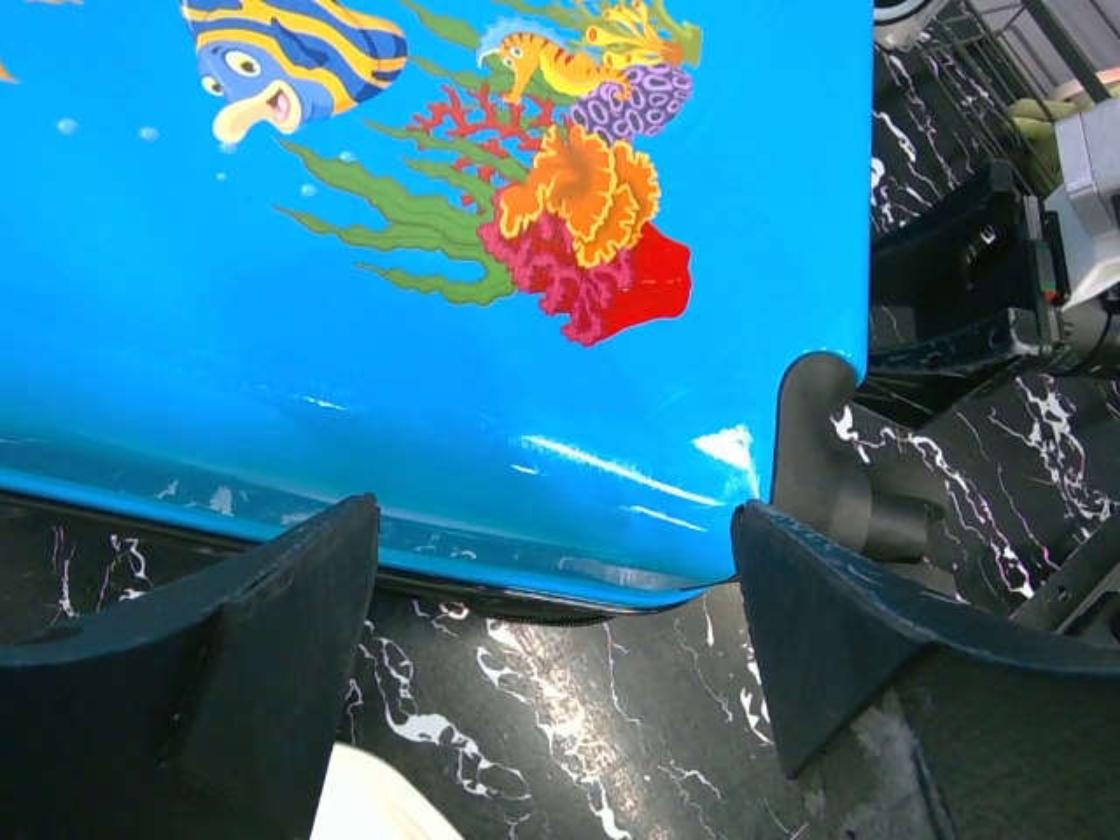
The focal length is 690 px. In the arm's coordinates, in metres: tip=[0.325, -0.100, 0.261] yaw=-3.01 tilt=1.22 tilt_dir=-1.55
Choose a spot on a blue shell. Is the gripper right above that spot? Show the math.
Blue shell: pixel (440, 315)
Spot straight below the gripper: (515, 543)
Error right in the image ≈ -0.026 m
Error up in the image ≈ 0.056 m
Image right, in the arm's axes = (cos(yaw), sin(yaw)) = (cos(-3.01), sin(-3.01)) = (-0.991, -0.131)
Image up, in the arm's axes = (-sin(yaw), cos(yaw)) = (0.131, -0.991)
Move = error right * image right + error up * image up = -0.026 * (-0.991, -0.131) + 0.056 * (0.131, -0.991) = (0.033, -0.052) m
Goal = tip + move = (0.325, -0.100) + (0.033, -0.052) = (0.358, -0.152) m
Length of the move = sqrt(0.033^2 + (-0.052)^2) = 0.062 m
Lined up (within 0.02 m)? 0.062 >= 0.02, so no
